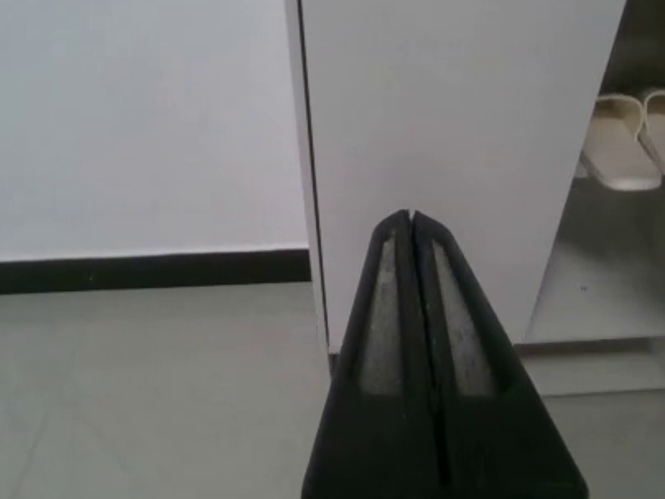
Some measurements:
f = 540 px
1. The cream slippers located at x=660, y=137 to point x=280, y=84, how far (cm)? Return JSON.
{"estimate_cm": 40.9}
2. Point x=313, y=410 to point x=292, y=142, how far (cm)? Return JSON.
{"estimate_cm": 33.5}
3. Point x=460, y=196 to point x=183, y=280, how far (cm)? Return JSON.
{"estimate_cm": 51.1}
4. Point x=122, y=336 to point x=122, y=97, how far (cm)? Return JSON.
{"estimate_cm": 32.9}
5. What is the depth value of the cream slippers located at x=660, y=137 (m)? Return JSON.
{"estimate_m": 0.514}
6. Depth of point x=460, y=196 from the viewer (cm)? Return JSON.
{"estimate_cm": 44.1}
